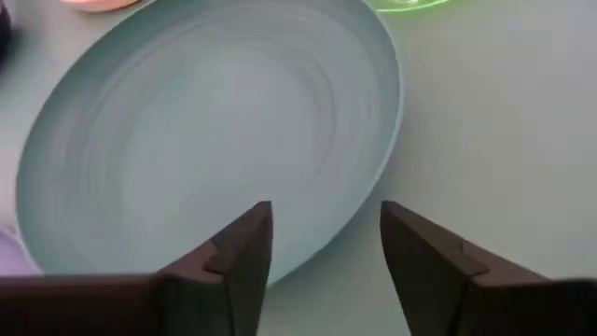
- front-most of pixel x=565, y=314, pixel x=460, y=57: pixel x=565, y=314
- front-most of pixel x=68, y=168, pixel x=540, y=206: pixel x=540, y=206
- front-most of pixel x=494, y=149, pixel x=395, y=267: pixel x=395, y=267
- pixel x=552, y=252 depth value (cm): 13.6
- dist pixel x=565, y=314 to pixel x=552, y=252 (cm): 12.4
